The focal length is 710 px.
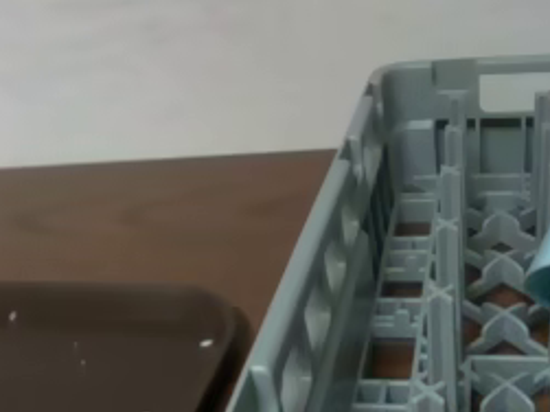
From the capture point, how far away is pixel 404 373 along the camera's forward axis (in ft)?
1.141

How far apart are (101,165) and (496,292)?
393 mm

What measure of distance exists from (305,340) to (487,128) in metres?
0.258

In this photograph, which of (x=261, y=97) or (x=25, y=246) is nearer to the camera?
(x=25, y=246)

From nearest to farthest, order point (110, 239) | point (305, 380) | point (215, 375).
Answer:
point (305, 380)
point (215, 375)
point (110, 239)

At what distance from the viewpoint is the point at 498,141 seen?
1.526ft

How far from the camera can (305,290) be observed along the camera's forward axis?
0.876ft

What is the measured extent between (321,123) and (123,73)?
169mm

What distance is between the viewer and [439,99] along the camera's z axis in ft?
1.530

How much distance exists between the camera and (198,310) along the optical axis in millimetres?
419

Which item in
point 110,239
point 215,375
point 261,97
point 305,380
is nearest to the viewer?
point 305,380

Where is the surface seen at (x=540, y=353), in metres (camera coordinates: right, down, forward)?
(0.128, 0.071, 0.327)

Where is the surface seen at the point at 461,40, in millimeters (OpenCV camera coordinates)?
(145, -127, 542)

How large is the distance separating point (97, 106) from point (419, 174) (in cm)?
29.8

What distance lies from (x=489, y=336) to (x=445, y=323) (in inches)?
3.26

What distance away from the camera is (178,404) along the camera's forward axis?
0.362 m

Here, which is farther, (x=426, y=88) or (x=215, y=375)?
(x=426, y=88)

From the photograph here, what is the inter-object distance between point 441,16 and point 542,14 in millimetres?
75

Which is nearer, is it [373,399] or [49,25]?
[373,399]

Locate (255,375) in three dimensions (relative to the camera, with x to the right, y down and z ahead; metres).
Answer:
(-0.006, 0.054, 0.226)

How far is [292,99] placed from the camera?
0.593 metres

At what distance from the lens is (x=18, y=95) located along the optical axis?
64.6 centimetres

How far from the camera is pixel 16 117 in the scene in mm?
657
